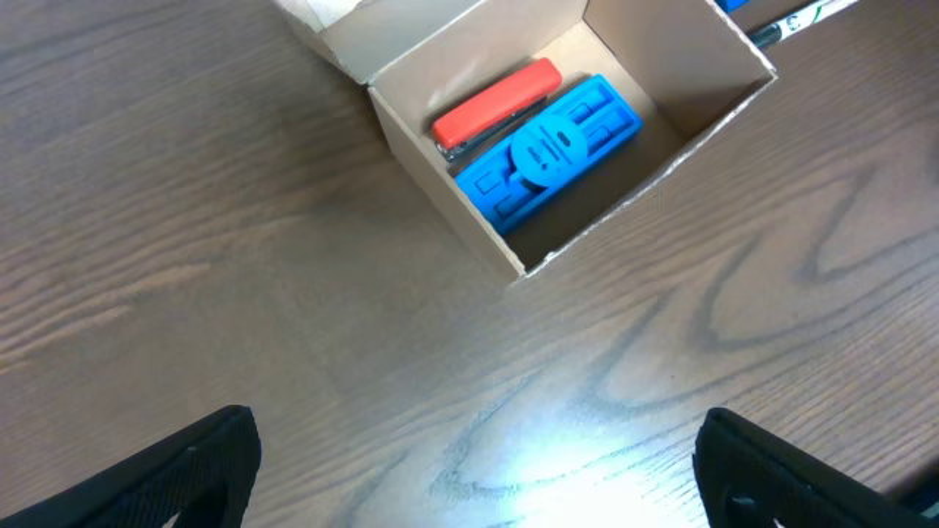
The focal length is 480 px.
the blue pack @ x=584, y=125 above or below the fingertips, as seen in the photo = above
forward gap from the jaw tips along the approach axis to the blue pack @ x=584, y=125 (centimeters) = 28.1
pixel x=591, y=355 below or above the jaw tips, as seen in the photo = above
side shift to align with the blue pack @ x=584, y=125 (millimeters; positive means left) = -80
